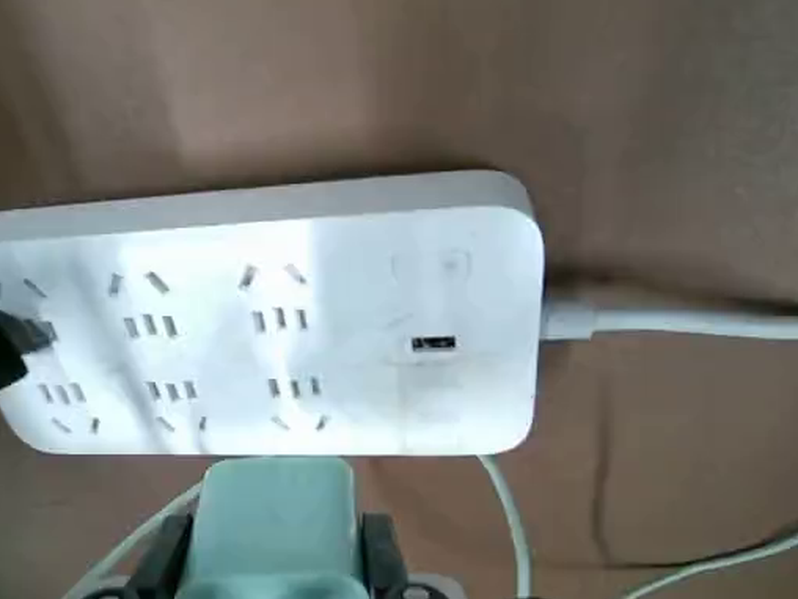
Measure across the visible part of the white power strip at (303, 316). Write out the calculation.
Actual size ≈ 15.3 cm
Opposite edges: (30, 323), (539, 311)
Size in the image = √((539 - 30)² + (323 - 311)²) = 509 px
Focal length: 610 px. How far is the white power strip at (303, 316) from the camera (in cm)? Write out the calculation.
Distance from the camera = focal length × actual size / size in the image = 610 × 15.3 / 509 = 18.3 cm
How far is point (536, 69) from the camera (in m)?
0.16
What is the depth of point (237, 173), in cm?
18.5
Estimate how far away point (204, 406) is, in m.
0.20
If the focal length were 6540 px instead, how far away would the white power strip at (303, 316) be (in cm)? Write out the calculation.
Distance from the camera = focal length × actual size / size in the image = 6540 × 15.3 / 509 = 196.6 cm
